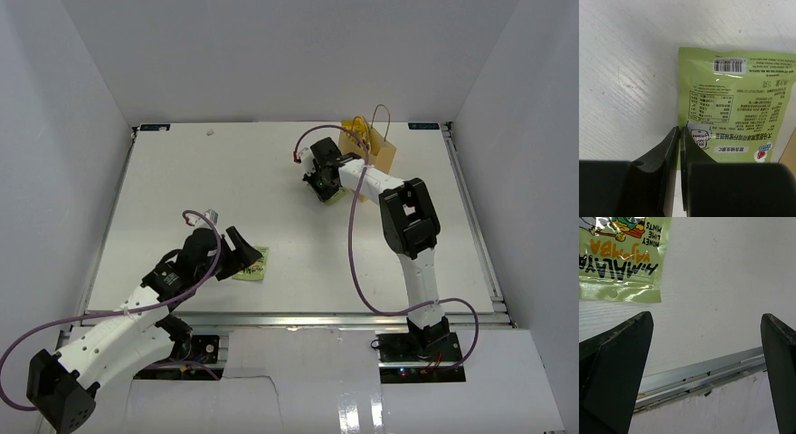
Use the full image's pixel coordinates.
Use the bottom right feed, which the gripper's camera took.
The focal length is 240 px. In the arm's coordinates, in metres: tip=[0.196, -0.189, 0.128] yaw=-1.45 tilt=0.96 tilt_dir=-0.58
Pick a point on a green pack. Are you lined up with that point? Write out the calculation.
Green pack: pixel (615, 246)
Going straight down, the gripper lands at: (632, 291)
Error right in the image ≈ -0.013 m
Error up in the image ≈ 0.043 m
Image right, in the arm's axes = (cos(yaw), sin(yaw)) = (cos(-1.45), sin(-1.45)) = (0.121, -0.993)
Image up, in the arm's axes = (-sin(yaw), cos(yaw)) = (0.993, 0.121)
Move = error right * image right + error up * image up = -0.013 * (0.121, -0.993) + 0.043 * (0.993, 0.121) = (0.041, 0.018) m
Target = tip + move = (0.196, -0.189) + (0.041, 0.018) = (0.237, -0.171) m
Distance to move = sqrt(0.041^2 + 0.018^2) = 0.045 m
Lined up (within 0.02 m)? 0.045 >= 0.02, so no
